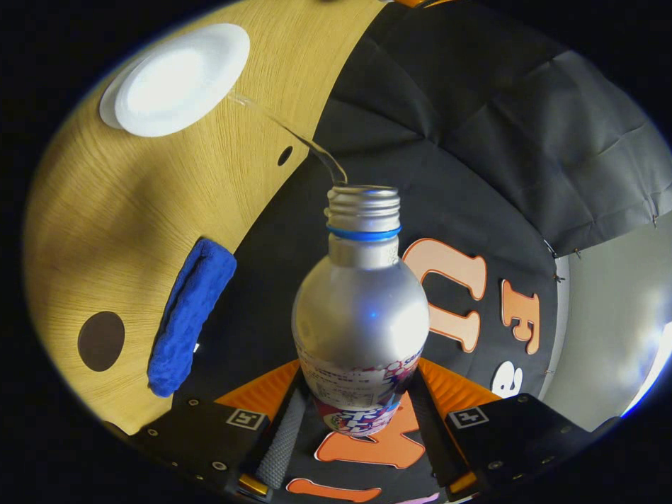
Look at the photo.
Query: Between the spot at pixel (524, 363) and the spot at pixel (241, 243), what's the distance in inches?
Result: 35.9 in
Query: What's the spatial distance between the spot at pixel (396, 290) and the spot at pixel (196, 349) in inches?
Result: 16.6 in
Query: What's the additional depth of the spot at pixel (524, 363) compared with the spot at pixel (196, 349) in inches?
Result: 5.3 in
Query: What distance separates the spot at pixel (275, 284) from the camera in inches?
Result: 15.5 in
